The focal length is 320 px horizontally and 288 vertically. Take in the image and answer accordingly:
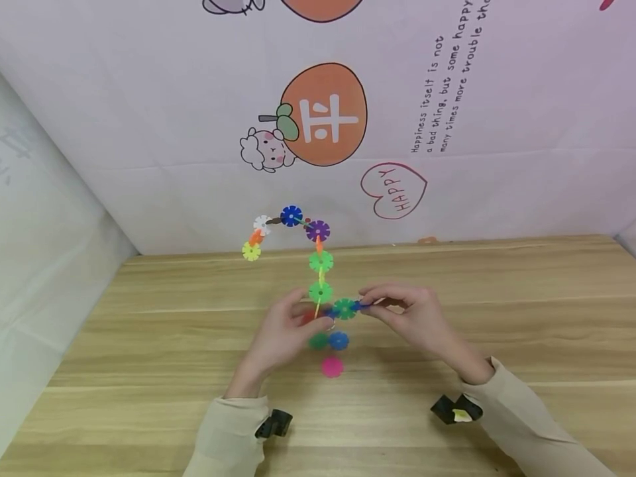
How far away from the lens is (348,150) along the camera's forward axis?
490 millimetres

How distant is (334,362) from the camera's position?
479 millimetres

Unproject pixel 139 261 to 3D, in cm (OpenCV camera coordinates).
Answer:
(-37.9, 5.5, 65.4)

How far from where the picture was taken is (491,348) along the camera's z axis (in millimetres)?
485

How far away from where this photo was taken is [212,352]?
502 mm

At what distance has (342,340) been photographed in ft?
1.651

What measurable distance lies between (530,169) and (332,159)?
324 millimetres

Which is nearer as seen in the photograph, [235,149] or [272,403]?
[272,403]

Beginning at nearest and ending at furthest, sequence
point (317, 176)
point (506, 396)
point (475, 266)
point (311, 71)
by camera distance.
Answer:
1. point (506, 396)
2. point (311, 71)
3. point (317, 176)
4. point (475, 266)

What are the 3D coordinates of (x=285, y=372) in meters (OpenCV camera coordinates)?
(-0.049, 0.224, 0.470)

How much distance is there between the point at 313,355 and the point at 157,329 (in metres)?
0.279

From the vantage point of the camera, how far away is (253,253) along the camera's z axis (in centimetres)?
45.5

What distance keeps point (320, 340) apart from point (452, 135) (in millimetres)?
402

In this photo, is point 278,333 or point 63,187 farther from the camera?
point 63,187

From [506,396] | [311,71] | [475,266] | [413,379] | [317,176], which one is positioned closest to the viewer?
[506,396]

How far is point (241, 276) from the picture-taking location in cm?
60.6

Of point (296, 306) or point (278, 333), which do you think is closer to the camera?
point (278, 333)

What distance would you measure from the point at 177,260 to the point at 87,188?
21.7 centimetres

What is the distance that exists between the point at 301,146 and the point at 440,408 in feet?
1.409

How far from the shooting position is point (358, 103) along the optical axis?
1.424ft

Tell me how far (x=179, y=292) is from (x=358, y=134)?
1.477ft

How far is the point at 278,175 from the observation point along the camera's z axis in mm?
527

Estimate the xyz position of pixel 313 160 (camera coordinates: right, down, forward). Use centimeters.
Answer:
(-0.7, -13.8, 50.3)
